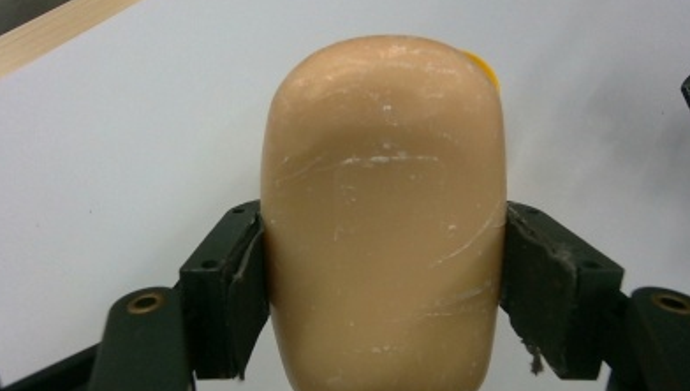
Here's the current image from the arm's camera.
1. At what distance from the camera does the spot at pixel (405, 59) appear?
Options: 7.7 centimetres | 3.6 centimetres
7.7 centimetres
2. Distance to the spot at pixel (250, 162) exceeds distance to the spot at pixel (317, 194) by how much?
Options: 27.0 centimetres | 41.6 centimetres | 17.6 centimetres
17.6 centimetres
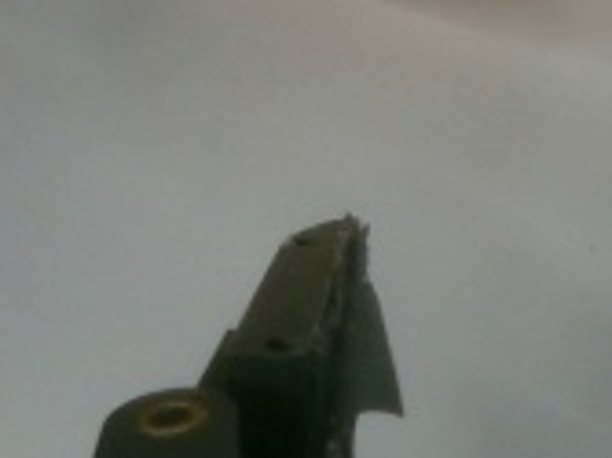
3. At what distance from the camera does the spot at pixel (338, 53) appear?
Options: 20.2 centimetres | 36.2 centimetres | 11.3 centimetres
20.2 centimetres
